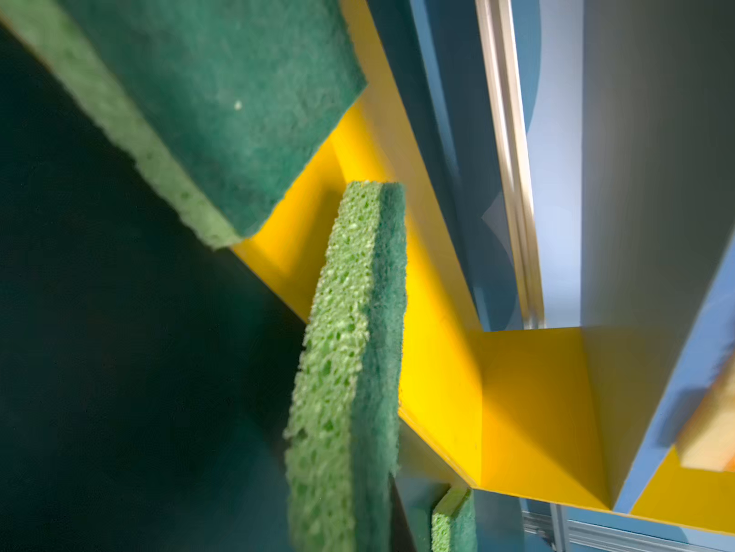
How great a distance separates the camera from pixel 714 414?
10.9 centimetres

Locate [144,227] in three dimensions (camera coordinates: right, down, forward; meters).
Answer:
(-0.063, -0.012, 0.087)

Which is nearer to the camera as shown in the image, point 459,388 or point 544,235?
point 459,388

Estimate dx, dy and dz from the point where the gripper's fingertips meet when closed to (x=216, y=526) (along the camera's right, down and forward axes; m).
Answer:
(-0.045, 0.015, 0.002)

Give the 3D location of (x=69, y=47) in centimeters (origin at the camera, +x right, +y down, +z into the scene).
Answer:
(-6.6, -4.7, 7.2)

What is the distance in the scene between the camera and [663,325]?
11.5cm

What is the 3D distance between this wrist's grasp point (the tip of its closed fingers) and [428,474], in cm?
18.8

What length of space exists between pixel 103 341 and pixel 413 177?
8.98 inches

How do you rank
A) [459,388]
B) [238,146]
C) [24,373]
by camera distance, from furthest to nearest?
[459,388] > [238,146] > [24,373]

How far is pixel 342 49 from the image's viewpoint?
0.126 metres

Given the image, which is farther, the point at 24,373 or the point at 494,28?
the point at 494,28

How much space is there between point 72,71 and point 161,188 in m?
0.028

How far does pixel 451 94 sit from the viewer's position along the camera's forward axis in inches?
15.67

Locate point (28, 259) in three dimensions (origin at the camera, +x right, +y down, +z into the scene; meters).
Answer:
(-0.075, -0.003, 0.067)

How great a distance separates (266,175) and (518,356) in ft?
1.350

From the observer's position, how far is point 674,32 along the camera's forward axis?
9.7 centimetres

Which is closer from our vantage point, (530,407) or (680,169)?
(680,169)

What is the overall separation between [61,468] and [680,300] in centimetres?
17.5

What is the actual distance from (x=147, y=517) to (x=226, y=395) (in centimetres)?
3.5

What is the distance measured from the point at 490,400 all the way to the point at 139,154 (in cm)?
42.1

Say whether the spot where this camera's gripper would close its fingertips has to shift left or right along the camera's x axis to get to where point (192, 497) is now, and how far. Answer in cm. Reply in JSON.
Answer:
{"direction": "left", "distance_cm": 5.0}

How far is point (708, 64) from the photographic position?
8.1cm

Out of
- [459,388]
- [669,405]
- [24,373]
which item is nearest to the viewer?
[24,373]

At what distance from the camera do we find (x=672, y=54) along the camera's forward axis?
0.327 ft

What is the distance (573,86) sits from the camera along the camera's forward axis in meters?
0.368

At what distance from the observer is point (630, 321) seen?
0.160m

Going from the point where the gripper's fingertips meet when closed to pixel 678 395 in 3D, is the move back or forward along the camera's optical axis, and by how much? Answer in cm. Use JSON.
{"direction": "forward", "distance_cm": 2.7}
